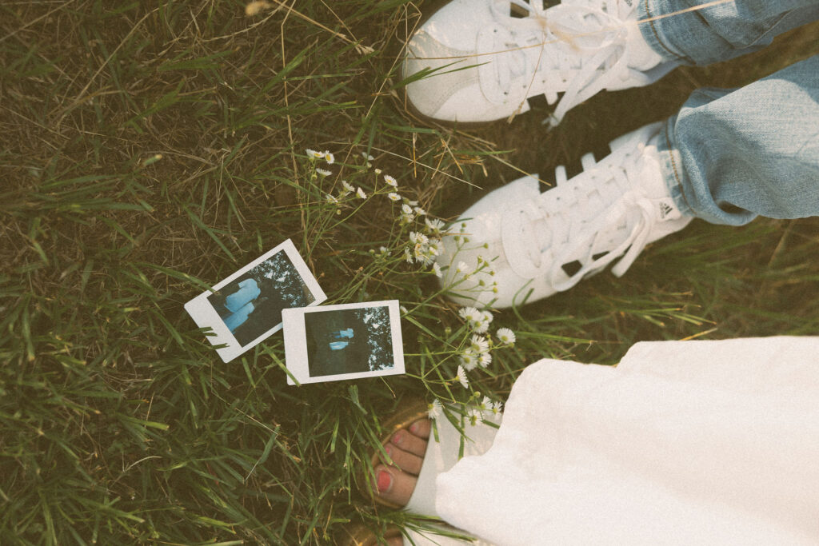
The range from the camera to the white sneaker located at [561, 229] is 530 millimeters.
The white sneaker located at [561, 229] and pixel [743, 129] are 140 millimeters apart.
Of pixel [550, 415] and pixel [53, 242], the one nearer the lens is pixel [550, 415].
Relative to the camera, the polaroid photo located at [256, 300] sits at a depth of 498 millimeters.
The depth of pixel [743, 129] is 447 millimeters.
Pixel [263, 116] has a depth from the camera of 488 millimeters.
